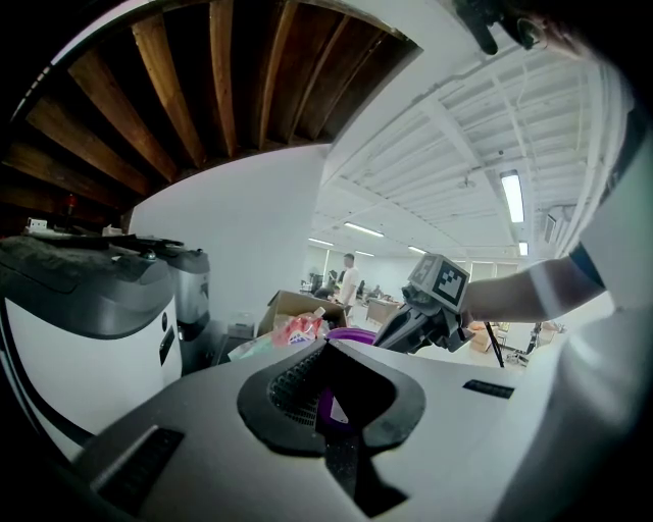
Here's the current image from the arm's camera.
By my estimate, the surface at (x=360, y=175) is 2.16 metres from the camera.
The surface at (x=355, y=207) is at a depth of 3.20 metres.
Between the surface at (x=298, y=305) and the surface at (x=433, y=352), the greater distance from the camera belongs to the surface at (x=433, y=352).
The straight-line distance between the surface at (x=383, y=226) and the surface at (x=203, y=313) is 4.07 metres.
By my estimate, the surface at (x=279, y=253) is 1.42 metres from the camera.
The depth of the surface at (x=383, y=226) is 3.91 metres.
The straight-line distance between the surface at (x=298, y=305) and the surface at (x=433, y=352) is 2.51 metres.
The distance from the camera to the surface at (x=203, y=313) comes out to 0.87 metres.
